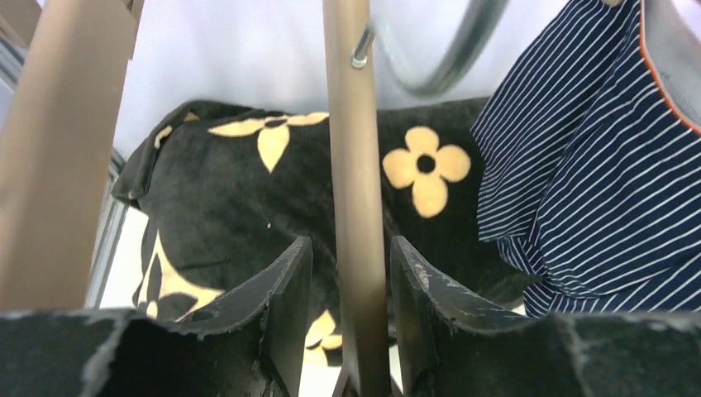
depth of pixel (x=641, y=290) = 22.9 cm.
closer: pixel (x=212, y=150) or pixel (x=192, y=257) = Pixel (x=192, y=257).
distance pixel (x=641, y=290) to pixel (x=212, y=150) = 42.4 cm.
spatial distance pixel (x=274, y=121) to pixel (x=674, y=49) = 39.7 cm.
distance camera to pixel (x=674, y=49) = 18.2 cm.
distance from camera to pixel (x=589, y=234) = 25.0 cm.
pixel (x=274, y=121) depth estimate = 47.1 cm.
